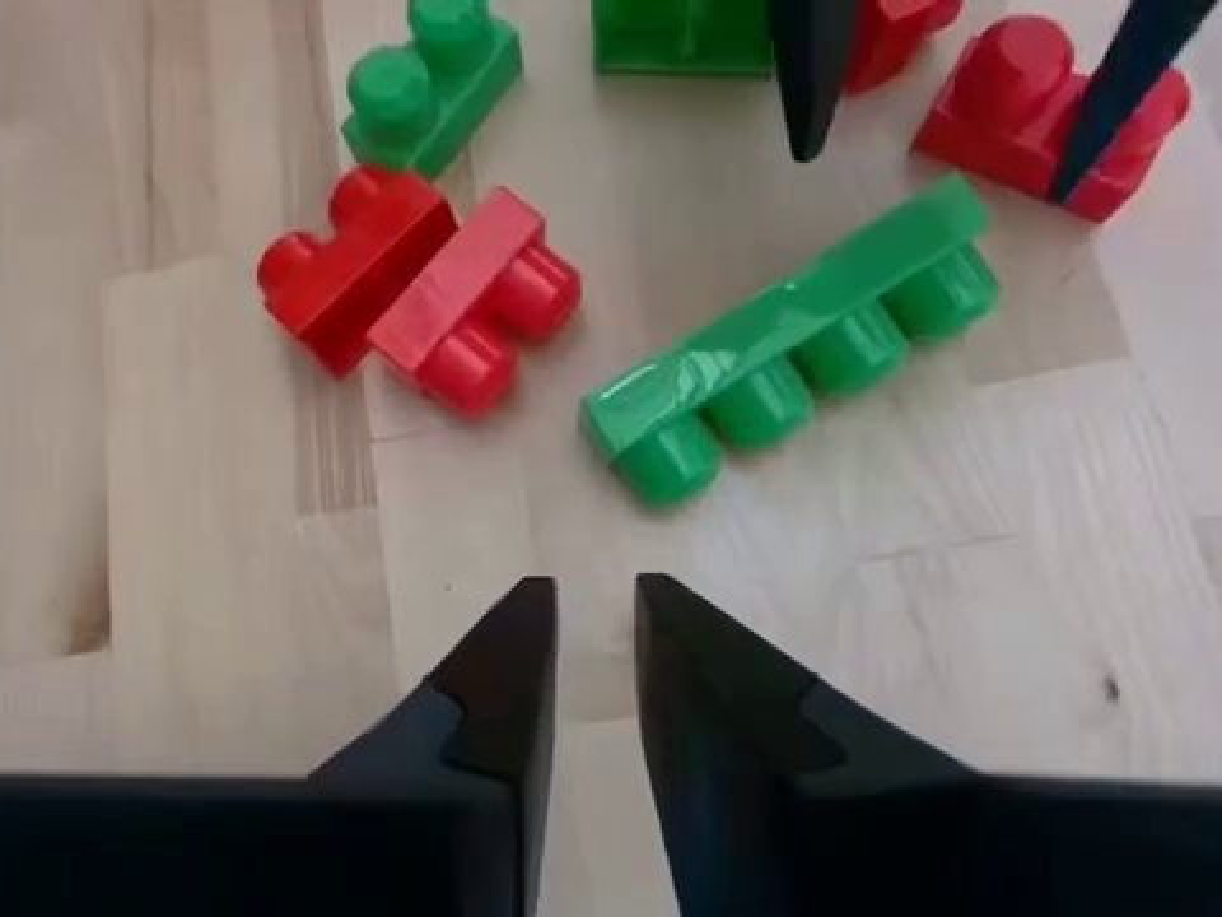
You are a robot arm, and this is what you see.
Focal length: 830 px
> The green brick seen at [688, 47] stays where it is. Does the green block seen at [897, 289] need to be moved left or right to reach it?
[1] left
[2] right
1
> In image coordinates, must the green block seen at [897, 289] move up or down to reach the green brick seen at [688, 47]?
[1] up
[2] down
1
